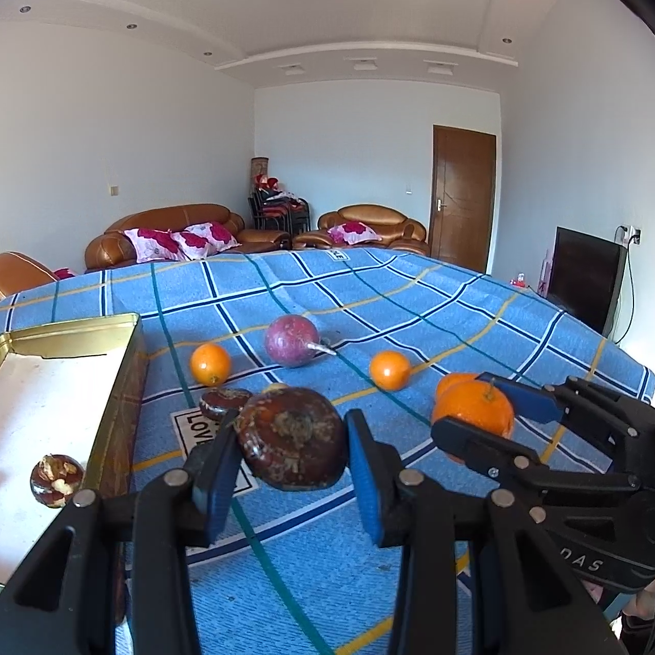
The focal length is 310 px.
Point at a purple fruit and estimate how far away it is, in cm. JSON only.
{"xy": [292, 338], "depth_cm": 28.0}
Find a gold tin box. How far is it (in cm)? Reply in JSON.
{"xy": [110, 473], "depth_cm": 13.8}
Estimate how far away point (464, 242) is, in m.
3.639
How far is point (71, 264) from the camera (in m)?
2.075
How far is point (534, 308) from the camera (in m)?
0.339
